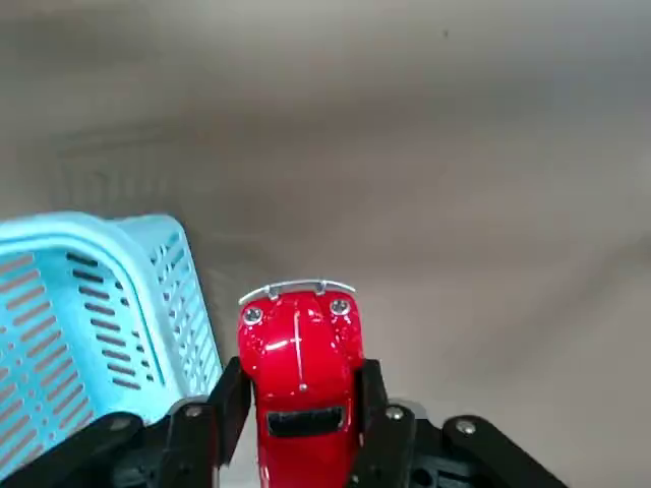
> The surface at [196, 315] is how far from the camera?
A: 120 cm
B: 72 cm
C: 199 cm
D: 44 cm
D
> What's the depth of the red toy car located at [306, 377] in this frame?
A: 6 cm
B: 13 cm
C: 3 cm
D: 27 cm
B
> Estimate the distance that separates the surface at [258, 41] and the red toy car located at [306, 377].
A: 53 cm
B: 26 cm
C: 18 cm
D: 37 cm
D
> How much distance separates the camera from the surface at [576, 15]?
A: 23 cm
B: 39 cm
C: 66 cm
B
> For this image, is the camera closer to the surface at [385, 86] or not, when compared with the surface at [388, 286]?
A: Yes
B: No
A
> Which sits closer to the camera, the surface at [241, 260] or the surface at [258, 41], in this frame?
A: the surface at [241, 260]
B: the surface at [258, 41]
B
